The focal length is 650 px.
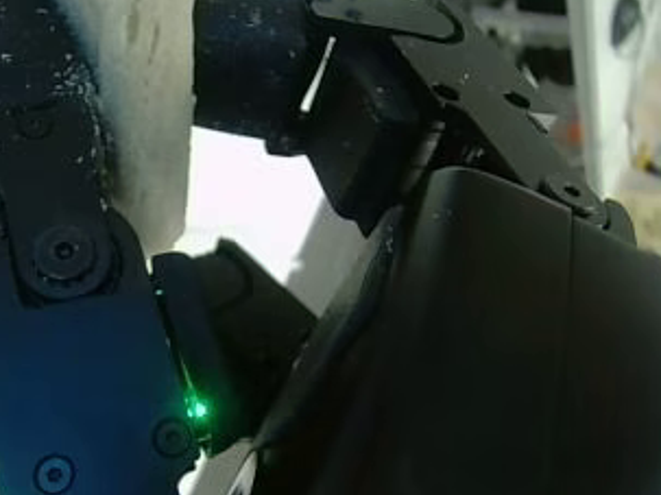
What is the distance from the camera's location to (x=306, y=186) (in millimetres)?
592

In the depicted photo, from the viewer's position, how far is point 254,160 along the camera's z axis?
520 mm

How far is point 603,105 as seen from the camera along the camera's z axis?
140.5 cm

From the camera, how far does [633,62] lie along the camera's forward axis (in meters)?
1.454

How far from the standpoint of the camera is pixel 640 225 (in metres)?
1.883

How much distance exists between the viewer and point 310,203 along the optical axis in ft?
1.989
